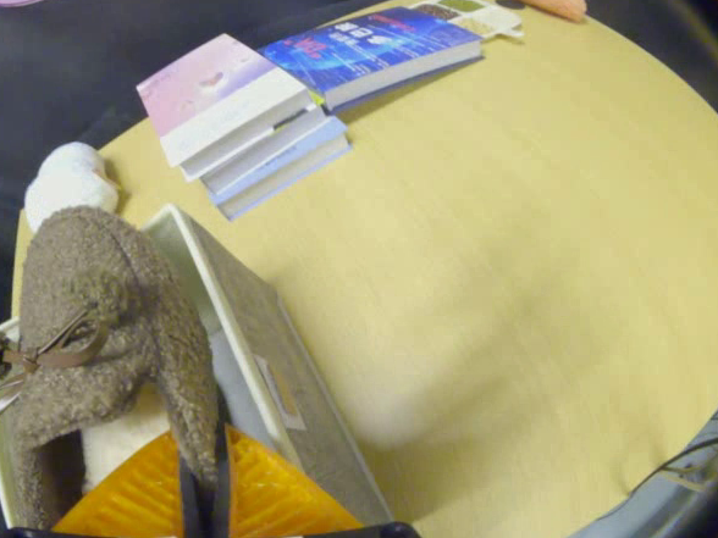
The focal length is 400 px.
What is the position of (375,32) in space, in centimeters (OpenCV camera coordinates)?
(5.8, -36.7, 46.7)

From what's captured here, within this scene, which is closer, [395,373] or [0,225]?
[395,373]

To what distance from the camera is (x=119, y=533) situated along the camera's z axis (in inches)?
2.41

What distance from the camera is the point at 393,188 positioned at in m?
0.402

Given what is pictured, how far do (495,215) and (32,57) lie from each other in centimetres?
79.2

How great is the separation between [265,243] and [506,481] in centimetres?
34.3

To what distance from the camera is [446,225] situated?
14.78 inches

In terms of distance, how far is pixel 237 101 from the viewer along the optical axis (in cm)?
37.2

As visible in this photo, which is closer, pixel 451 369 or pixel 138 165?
pixel 451 369

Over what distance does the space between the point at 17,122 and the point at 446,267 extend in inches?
31.92

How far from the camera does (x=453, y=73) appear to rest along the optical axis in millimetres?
467

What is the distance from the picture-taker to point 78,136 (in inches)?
25.02

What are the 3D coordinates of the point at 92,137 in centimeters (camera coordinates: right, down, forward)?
(-52.6, -33.3, 65.6)

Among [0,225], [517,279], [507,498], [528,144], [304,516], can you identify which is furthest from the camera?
[0,225]

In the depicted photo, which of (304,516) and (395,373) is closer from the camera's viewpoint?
(304,516)

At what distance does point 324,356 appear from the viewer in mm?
338

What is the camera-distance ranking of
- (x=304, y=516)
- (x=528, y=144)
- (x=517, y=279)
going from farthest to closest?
(x=528, y=144), (x=517, y=279), (x=304, y=516)

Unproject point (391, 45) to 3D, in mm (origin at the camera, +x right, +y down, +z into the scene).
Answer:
(70, -317, 438)

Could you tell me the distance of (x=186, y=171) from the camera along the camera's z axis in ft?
1.161

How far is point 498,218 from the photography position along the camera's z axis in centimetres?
36.8

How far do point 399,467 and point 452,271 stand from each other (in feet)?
0.630

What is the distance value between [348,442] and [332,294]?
149mm

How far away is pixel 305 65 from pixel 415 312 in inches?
13.48
